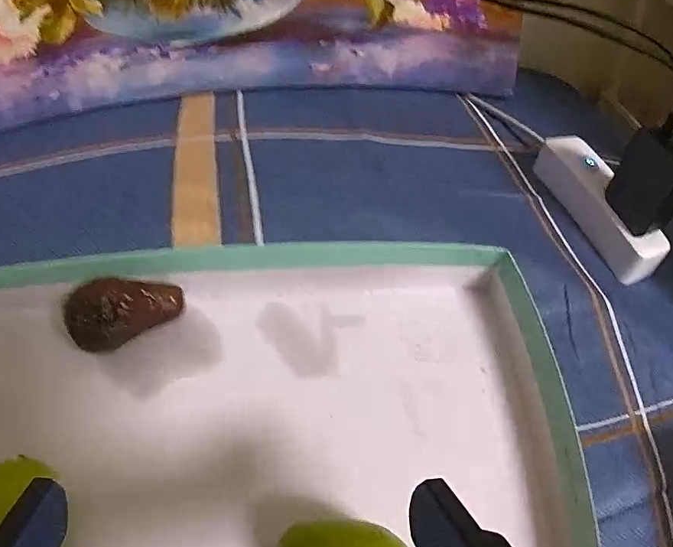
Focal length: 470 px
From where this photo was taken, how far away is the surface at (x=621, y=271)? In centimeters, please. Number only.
27.2
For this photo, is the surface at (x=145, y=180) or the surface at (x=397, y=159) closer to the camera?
surface at (x=145, y=180)
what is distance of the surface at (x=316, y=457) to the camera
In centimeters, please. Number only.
17.6
